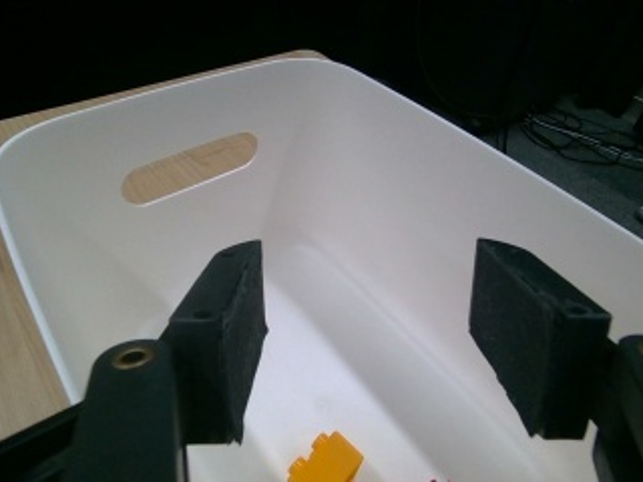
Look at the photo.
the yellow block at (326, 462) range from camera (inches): 8.5
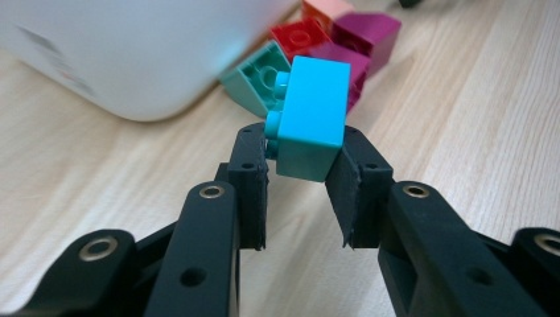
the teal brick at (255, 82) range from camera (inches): 6.6
